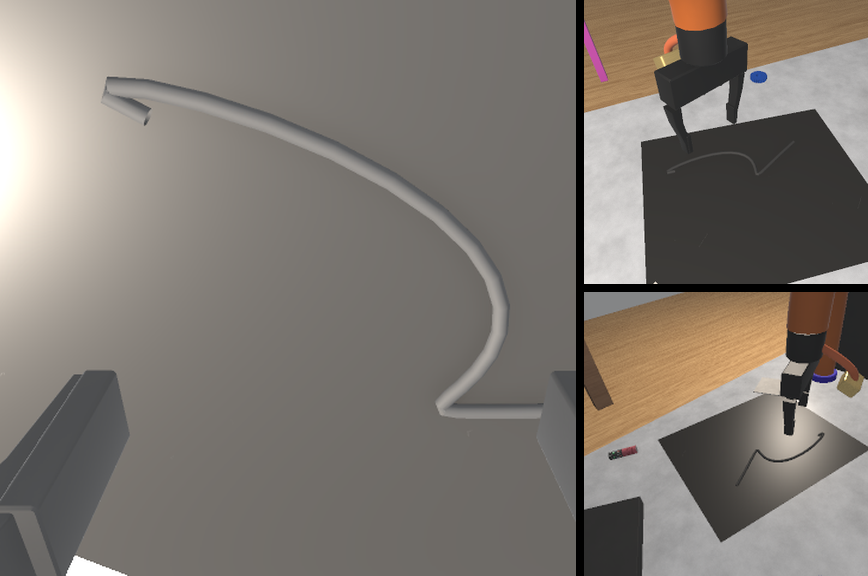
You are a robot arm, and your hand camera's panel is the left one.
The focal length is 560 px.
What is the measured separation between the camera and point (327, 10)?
171 mm

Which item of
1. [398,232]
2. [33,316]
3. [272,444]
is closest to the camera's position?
[398,232]

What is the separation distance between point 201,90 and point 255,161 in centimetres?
2.9

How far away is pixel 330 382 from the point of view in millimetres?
241

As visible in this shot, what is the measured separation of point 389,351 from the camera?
230 mm

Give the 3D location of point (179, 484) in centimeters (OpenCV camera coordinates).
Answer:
(-5.4, 9.8, 28.1)

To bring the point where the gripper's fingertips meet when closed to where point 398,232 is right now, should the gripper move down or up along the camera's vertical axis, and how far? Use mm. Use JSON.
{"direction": "up", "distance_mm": 47}

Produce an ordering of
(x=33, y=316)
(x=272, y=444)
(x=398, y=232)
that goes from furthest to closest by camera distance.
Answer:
(x=272, y=444), (x=33, y=316), (x=398, y=232)

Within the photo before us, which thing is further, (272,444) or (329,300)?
(272,444)

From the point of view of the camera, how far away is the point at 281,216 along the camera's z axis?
8.08 inches

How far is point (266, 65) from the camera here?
0.592ft

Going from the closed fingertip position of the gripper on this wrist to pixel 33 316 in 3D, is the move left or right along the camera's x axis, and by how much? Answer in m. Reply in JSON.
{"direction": "left", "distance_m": 0.117}

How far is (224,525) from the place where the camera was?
0.963 feet

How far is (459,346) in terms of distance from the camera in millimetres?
225

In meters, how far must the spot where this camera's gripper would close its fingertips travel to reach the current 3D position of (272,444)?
0.14

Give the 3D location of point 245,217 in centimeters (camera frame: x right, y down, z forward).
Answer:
(-1.6, -2.6, 20.7)

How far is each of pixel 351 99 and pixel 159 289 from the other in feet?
0.35

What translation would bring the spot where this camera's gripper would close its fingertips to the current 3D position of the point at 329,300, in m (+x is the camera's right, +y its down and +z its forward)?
(0.007, -0.022, 0.093)

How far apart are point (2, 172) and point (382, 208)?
0.14 m

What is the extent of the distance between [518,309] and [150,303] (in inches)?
5.81

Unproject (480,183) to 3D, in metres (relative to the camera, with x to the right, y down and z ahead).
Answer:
(0.067, -0.037, 0.191)

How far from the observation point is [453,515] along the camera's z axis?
27.4 cm

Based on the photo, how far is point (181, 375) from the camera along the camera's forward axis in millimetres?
247

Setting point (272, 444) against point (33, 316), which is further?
point (272, 444)

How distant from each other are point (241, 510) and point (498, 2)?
25.0 cm

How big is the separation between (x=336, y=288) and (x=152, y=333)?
8.1 centimetres
